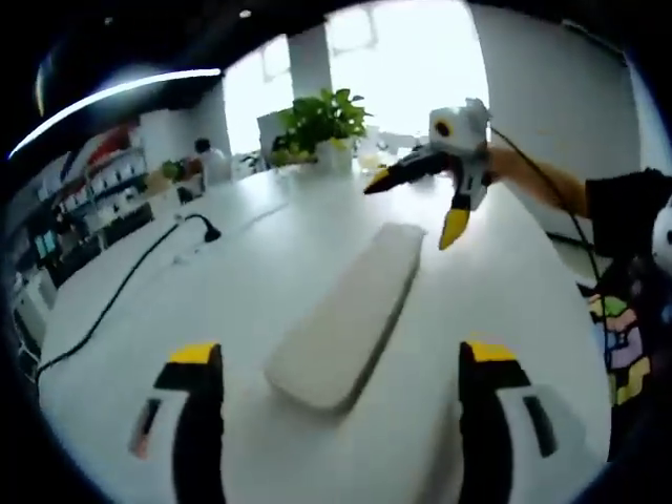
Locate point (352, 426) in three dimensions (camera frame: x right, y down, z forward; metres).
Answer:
(0.006, 0.108, 0.101)

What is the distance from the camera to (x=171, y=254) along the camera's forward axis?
338mm

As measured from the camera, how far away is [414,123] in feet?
6.460

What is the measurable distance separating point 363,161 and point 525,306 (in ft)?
2.487

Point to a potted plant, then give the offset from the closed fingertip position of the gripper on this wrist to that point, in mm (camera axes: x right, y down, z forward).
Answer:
[326,121], offset (-64, -558, 651)

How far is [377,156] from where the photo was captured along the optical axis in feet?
2.615

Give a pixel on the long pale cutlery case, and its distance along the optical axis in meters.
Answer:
(352, 315), 0.156 meters

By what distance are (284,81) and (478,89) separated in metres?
2.499

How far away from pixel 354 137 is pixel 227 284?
80.6 centimetres

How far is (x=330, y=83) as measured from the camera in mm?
2110

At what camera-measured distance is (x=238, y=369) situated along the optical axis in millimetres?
140

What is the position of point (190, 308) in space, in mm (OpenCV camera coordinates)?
(-177, 70, 204)

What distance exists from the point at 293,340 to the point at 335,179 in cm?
66.5

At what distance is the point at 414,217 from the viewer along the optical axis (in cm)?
37.0

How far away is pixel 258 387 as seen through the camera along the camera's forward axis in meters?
0.127

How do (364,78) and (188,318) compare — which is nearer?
(188,318)

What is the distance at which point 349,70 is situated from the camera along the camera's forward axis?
193.1 cm

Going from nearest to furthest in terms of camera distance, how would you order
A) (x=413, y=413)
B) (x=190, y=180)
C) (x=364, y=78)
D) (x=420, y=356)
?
(x=413, y=413) → (x=420, y=356) → (x=364, y=78) → (x=190, y=180)

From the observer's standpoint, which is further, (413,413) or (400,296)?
(400,296)
